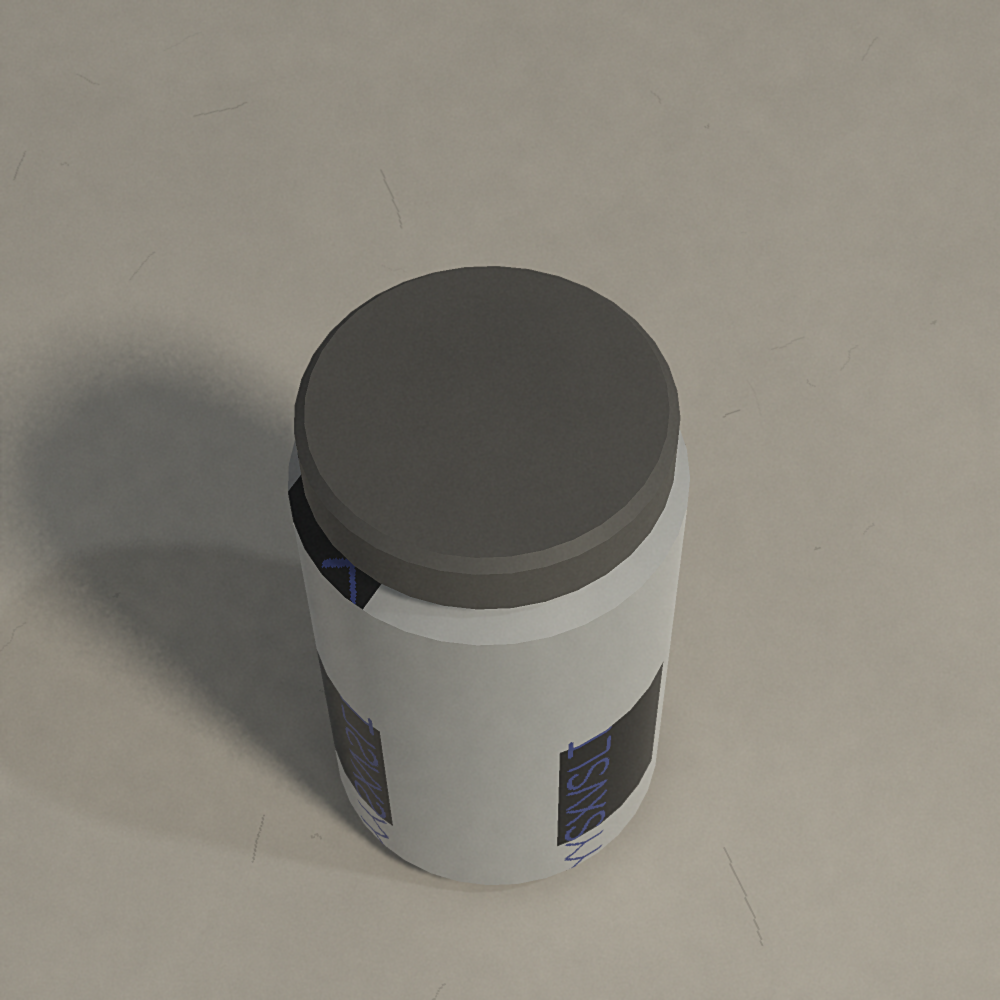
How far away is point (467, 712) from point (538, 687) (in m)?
0.015

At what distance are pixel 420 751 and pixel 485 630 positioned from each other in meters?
0.049

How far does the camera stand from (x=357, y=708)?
364 millimetres

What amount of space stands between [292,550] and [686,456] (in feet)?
0.488

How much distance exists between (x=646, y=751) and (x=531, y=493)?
0.330 ft

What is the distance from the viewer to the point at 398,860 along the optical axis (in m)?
0.417

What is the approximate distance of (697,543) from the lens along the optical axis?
46.3 centimetres

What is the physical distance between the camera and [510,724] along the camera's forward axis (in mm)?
346

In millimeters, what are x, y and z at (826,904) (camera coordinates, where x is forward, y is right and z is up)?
(410, 71, -88)

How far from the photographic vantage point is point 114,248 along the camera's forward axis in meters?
0.521

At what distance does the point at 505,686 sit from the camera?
1.096 ft

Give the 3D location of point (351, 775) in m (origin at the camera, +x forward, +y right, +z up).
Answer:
(0.400, -0.032, -0.059)

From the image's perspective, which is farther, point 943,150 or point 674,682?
point 943,150

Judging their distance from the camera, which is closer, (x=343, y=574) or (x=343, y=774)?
(x=343, y=574)

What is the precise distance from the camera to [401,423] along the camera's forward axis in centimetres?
32.4

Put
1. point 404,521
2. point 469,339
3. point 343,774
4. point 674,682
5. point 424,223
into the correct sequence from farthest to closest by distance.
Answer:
point 424,223
point 674,682
point 343,774
point 469,339
point 404,521

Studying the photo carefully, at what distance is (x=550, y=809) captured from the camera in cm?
38.0
